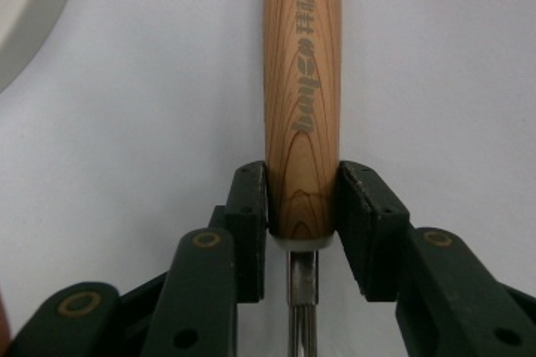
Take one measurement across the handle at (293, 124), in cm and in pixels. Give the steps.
True size ≈ 1.9 cm
Edges: (265, 124), (338, 124)
Apparent size = 338 - 265 = 73 px
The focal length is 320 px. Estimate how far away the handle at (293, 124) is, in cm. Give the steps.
Distance from the camera = focal length × true size / apparent size = 320 × 1.9 / 73 = 8.3 cm
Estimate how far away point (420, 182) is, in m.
0.113
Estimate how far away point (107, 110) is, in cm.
11.0
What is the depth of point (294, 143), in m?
0.082
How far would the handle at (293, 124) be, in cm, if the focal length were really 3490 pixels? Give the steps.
Distance from the camera = focal length × true size / apparent size = 3490 × 1.9 / 73 = 90.8 cm
